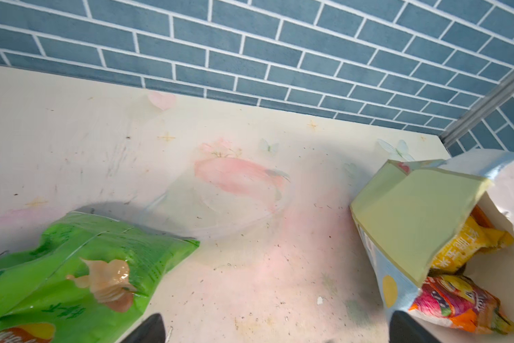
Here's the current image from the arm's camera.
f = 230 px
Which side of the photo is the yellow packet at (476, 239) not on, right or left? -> left
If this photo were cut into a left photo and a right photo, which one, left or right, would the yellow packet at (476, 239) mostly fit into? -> right
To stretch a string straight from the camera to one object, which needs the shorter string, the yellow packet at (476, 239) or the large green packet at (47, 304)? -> the large green packet
